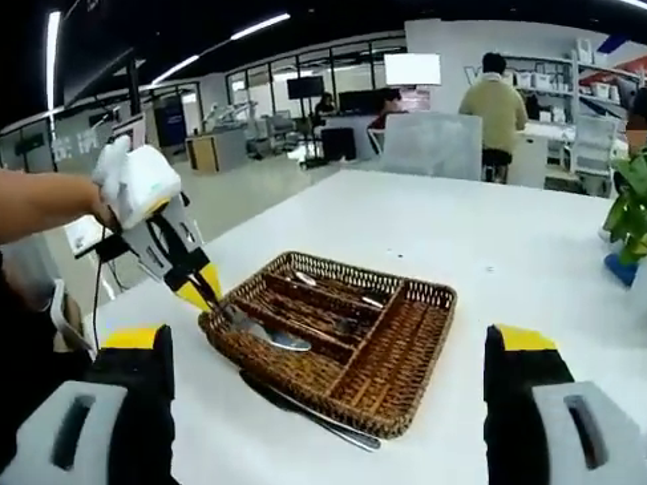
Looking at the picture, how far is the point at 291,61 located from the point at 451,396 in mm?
6416

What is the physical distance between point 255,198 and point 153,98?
13.838 ft

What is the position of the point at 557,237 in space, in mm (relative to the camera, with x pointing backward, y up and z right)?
(-552, -8, 613)

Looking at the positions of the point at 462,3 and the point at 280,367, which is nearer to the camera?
the point at 280,367

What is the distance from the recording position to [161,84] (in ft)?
15.999

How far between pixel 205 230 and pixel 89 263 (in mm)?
1532

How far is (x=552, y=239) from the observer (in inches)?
21.53

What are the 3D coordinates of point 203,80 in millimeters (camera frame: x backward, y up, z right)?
(-5169, 3588, -2730)

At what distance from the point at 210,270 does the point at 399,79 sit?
3.082 metres

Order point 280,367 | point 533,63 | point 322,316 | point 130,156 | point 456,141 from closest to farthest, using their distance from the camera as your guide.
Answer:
point 130,156
point 280,367
point 322,316
point 456,141
point 533,63

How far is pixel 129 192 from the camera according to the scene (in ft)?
0.643

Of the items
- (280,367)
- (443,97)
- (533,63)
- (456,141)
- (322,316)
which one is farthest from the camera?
(443,97)

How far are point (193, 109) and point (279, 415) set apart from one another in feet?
22.059

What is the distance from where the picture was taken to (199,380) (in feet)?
1.213

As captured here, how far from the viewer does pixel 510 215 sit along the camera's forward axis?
0.691 m

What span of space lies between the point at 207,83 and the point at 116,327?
642.6cm

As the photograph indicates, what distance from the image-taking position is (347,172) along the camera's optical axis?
1260 millimetres

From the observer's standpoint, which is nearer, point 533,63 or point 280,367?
point 280,367

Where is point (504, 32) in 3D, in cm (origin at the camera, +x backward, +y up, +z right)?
(-298.0, 340.0, 309.5)

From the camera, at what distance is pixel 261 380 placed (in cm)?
37.1

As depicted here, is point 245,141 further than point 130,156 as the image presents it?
Yes

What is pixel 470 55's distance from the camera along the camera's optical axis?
11.848ft

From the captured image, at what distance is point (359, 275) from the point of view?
20.35 inches
